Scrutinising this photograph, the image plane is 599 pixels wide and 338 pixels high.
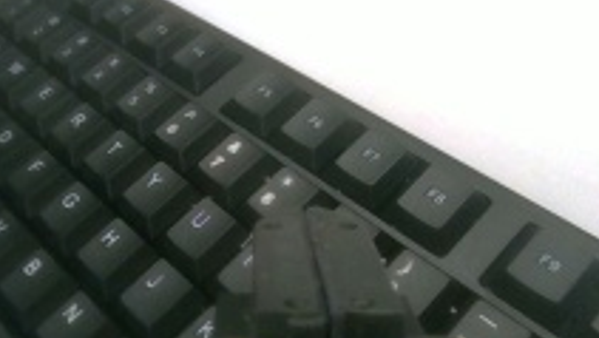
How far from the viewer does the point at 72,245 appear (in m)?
0.155

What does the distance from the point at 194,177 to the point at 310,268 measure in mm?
84

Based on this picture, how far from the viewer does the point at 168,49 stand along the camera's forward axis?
7.61 inches

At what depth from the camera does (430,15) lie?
8.60 inches

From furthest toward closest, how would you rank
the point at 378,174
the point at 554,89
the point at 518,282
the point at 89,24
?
the point at 89,24
the point at 554,89
the point at 378,174
the point at 518,282

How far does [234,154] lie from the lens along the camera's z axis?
16.1cm

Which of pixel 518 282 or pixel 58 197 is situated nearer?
pixel 518 282

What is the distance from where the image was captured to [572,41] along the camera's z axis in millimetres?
202

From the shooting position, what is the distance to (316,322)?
0.073 meters

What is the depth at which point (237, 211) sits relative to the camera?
0.509 ft

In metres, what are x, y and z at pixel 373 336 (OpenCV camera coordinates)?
(0.009, 0.020, 0.073)

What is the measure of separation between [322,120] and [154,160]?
4.7cm

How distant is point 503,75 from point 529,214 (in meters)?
0.068

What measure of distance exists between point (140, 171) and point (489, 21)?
0.125 m

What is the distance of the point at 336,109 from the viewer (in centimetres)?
16.6

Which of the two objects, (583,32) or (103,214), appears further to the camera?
(583,32)

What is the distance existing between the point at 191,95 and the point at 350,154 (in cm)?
5.5

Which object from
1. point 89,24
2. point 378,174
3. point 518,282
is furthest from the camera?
point 89,24

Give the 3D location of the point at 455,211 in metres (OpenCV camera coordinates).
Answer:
(0.035, 0.010, 0.141)

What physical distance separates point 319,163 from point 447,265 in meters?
0.041

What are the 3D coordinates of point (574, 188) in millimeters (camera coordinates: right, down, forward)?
(72, 6, 168)

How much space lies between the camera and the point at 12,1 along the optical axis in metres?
0.222

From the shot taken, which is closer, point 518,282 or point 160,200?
point 518,282
